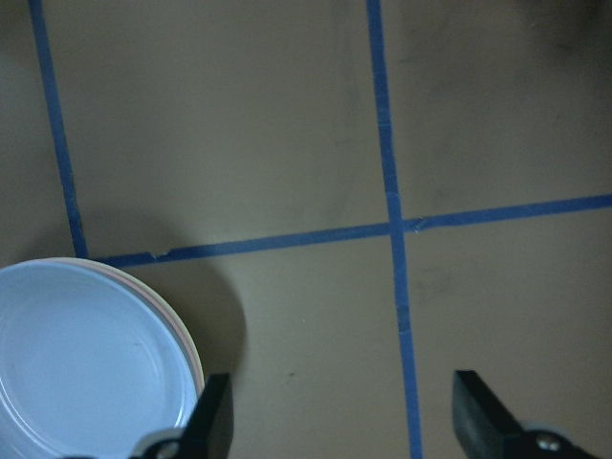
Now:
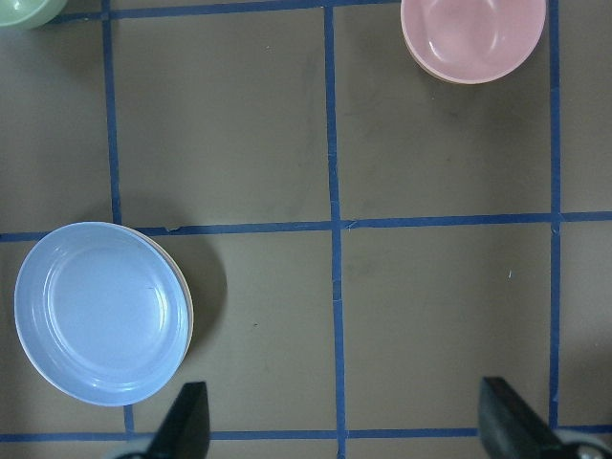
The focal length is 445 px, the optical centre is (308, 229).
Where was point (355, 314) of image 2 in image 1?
[432, 350]
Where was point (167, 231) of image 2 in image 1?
[154, 258]
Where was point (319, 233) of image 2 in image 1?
[373, 241]
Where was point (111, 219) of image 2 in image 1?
[71, 248]
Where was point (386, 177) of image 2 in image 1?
[467, 150]
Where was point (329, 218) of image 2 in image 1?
[386, 218]
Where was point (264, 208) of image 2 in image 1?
[290, 213]
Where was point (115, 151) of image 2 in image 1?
[63, 149]
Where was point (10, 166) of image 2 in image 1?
out of view
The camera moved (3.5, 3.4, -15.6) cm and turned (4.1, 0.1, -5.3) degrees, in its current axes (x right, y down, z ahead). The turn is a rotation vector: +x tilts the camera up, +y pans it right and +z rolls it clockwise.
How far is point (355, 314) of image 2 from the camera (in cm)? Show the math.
Match in image 1: (432, 350)
Lens distortion: small
With the camera's turn undone = (432, 350) rotated by (-4.1, -0.1, 5.3) degrees = (421, 396)
Parallax in y = 396 - 314 = 82 px
Pixels from centre = 396 - 229 = 167 px
Depth = (focal length * move down - pixels from centre * move ahead) / parallax = (445 * 3.4 - 167 * (-15.6)) / 82 = (1513 - (-2605.2)) / 82 = 4118.2 / 82 = 50.2 cm
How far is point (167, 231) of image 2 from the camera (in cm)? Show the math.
Match in image 1: (154, 258)
Lens distortion: small
With the camera's turn undone = (154, 258) rotated by (-4.1, -0.1, 5.3) degrees = (149, 276)
Parallax in y = 276 - 231 = 45 px
Pixels from centre = 276 - 229 = 47 px
Depth = (focal length * move down - pixels from centre * move ahead) / parallax = (445 * 3.4 - 47 * (-15.6)) / 45 = (1513 - (-733.2)) / 45 = 2246.2 / 45 = 49.9 cm
